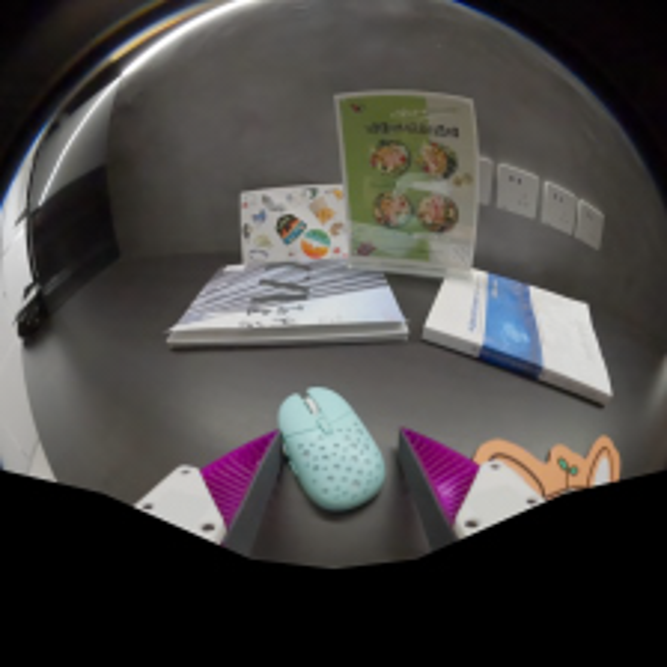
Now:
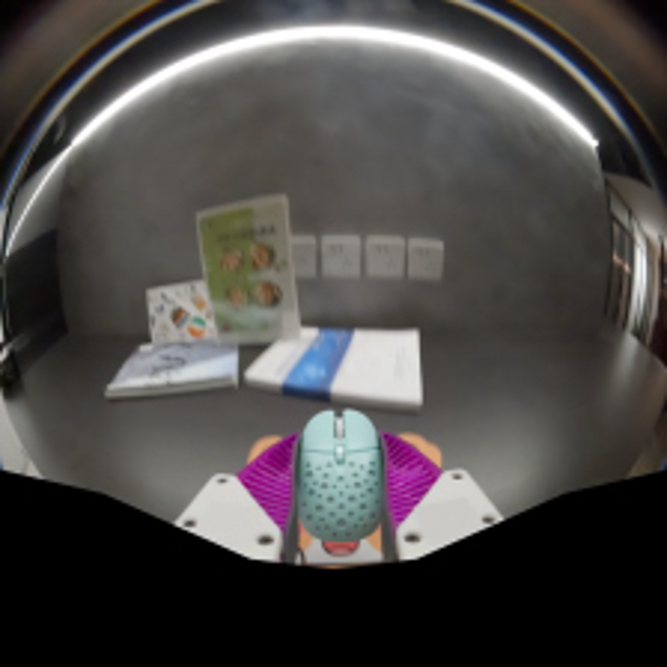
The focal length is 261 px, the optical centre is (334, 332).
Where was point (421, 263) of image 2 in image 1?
[586, 226]
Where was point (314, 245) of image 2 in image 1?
[490, 168]
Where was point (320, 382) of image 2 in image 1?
[527, 350]
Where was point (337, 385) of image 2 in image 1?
[547, 358]
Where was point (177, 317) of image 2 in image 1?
[285, 228]
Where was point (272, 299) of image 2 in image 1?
[444, 221]
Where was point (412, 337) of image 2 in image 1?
[583, 311]
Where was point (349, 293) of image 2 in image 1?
[520, 236]
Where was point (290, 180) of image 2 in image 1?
[458, 88]
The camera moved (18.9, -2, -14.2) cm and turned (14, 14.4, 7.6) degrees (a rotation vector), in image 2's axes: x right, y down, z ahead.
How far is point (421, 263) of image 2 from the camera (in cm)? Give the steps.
Same point in image 1: (586, 226)
Lens distortion: too large to triangulate
Estimated depth ≈ 59.5 cm
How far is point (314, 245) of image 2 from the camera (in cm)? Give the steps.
Same point in image 1: (490, 168)
Lens distortion: too large to triangulate
Estimated depth ≈ 58.4 cm
